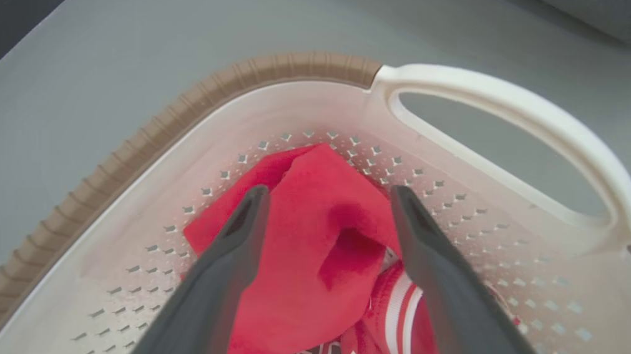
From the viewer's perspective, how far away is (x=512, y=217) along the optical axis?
0.128 meters

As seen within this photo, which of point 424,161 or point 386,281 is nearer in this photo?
point 424,161

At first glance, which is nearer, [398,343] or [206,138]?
[206,138]

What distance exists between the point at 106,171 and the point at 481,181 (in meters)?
0.145

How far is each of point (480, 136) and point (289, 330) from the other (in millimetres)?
246

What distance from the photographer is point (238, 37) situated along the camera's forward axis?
1.027ft

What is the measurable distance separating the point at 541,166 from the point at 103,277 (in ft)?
1.135

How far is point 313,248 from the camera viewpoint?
5.74 inches

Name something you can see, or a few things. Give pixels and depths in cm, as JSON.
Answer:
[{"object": "jersey", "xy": [402, 316], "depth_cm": 16.7}, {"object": "red clothing", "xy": [306, 285], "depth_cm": 15.0}, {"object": "wall", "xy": [143, 260], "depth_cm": 15.7}, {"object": "basket", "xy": [499, 94], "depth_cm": 8.9}]

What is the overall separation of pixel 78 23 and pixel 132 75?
0.097 metres

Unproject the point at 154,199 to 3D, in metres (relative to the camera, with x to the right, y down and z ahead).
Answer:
(-0.068, 0.010, 0.135)

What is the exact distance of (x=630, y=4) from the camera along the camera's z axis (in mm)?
194

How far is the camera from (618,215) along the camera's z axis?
0.092 m

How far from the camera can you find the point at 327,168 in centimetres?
14.4

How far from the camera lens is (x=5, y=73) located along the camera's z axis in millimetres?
303

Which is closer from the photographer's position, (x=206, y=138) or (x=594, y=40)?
(x=206, y=138)

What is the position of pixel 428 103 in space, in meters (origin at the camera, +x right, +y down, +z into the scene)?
(0.114, -0.074, 0.294)

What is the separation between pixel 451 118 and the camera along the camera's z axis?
0.291m
